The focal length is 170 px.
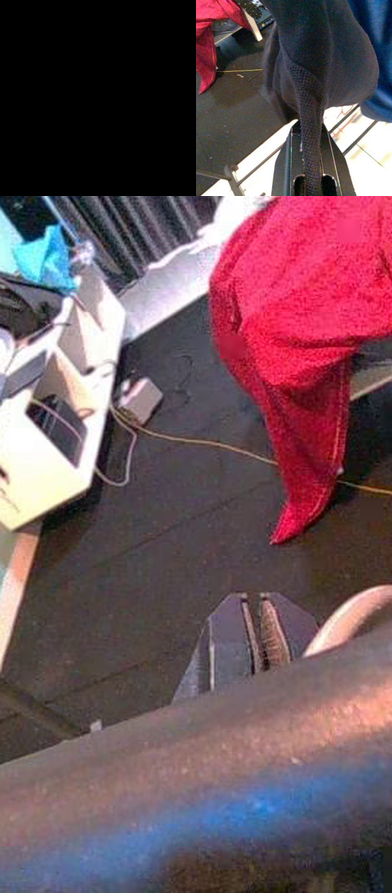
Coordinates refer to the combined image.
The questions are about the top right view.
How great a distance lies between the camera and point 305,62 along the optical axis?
6.6cm

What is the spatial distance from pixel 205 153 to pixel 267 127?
374mm

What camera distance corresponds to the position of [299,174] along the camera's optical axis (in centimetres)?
6.3

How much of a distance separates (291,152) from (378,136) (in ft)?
2.77

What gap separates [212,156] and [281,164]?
984 mm

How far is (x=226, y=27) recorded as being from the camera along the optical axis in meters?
1.20

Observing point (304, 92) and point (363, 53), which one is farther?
point (363, 53)

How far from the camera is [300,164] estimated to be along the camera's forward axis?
6.7 centimetres

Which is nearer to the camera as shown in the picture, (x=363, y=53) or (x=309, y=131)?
(x=309, y=131)

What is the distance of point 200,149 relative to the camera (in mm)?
939

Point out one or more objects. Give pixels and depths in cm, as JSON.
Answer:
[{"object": "black garment", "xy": [321, 61], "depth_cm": 6.7}]

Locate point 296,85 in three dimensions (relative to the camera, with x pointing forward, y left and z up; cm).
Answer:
(6.7, -0.1, 0.5)

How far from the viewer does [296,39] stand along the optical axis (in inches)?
2.67

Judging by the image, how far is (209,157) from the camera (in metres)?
0.90

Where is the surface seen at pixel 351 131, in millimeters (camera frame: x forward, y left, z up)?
(830, -292, -168)

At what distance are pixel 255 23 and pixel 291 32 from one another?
1.35 m

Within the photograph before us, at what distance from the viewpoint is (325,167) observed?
0.07m

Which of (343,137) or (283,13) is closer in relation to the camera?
(283,13)
